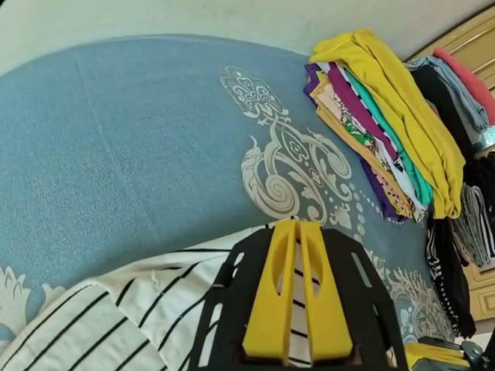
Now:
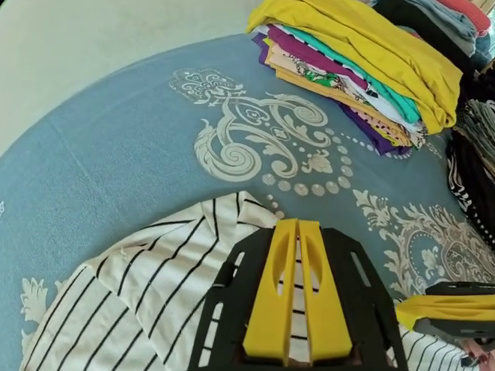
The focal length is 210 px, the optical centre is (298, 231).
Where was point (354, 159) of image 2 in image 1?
[366, 219]
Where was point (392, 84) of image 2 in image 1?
[422, 168]
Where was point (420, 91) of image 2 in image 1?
[441, 182]
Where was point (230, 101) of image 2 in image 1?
[277, 125]
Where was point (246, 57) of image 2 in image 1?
[293, 81]
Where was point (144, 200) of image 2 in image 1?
[181, 213]
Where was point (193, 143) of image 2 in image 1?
[240, 162]
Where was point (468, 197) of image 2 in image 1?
[440, 268]
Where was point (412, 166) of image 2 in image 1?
[403, 232]
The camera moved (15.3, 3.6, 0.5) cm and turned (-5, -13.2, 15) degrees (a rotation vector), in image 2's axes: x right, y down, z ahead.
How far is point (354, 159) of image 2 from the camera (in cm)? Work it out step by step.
Match in image 1: (366, 219)
Lens distortion: small
With the camera's turn undone = (366, 219) rotated by (5, 13.2, -15) degrees = (417, 172)
Parallax in x = 417 - 354 = 63 px
Pixels from centre = 417 - 298 = 119 px
Depth = (focal length * move right - pixels from centre * move ahead) / parallax = (210 * 15.3 - 119 * 0.5) / 63 = (3213 - 59.5) / 63 = 3153.5 / 63 = 50.1 cm
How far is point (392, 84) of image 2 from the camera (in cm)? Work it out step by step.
Match in image 1: (422, 168)
Lens distortion: too large to triangulate
Estimated depth: about 37.1 cm
